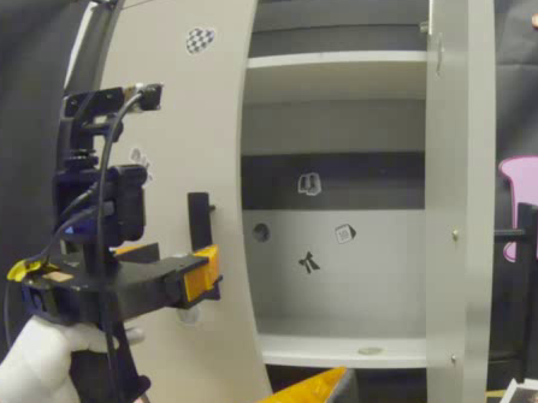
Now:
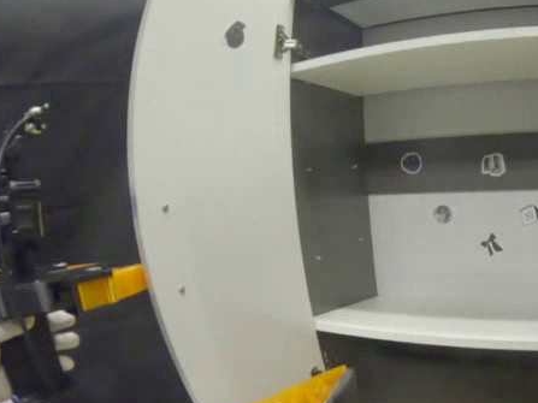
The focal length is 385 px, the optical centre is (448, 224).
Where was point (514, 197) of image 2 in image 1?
[330, 217]
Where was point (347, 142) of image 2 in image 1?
hidden
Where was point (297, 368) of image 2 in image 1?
hidden
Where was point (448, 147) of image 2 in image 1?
[268, 164]
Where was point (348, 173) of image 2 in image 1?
hidden
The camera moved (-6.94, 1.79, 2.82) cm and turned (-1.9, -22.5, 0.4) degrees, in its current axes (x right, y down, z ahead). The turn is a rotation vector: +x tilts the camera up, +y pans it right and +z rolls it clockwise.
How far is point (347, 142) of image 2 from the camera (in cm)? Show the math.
Same point in image 1: hidden, so can't triangulate
Estimated depth ~ 75.4 cm
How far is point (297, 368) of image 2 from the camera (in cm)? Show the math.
Same point in image 1: hidden, so can't triangulate
Estimated depth ~ 55.6 cm
